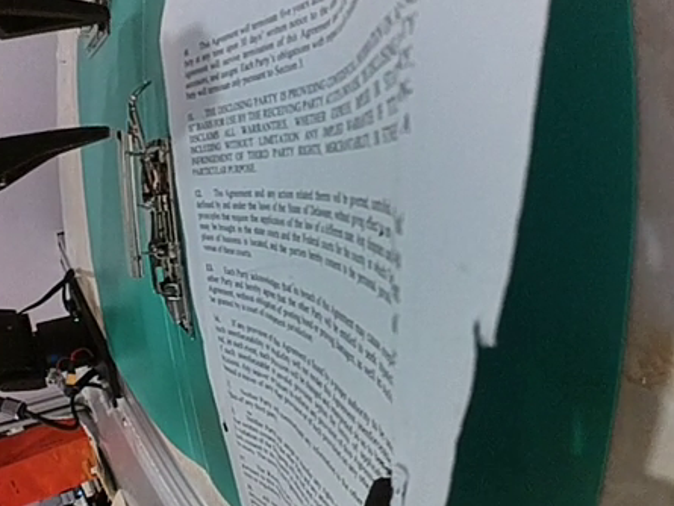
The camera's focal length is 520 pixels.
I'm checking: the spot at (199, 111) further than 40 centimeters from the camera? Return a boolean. False
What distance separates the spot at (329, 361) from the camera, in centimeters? Around 16.5 centimeters
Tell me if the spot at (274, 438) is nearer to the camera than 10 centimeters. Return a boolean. False
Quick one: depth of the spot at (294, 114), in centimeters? Around 15.4 centimeters
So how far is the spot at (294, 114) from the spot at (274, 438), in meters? Around 0.133 meters
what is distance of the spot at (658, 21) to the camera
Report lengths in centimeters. Around 7.0 centimeters
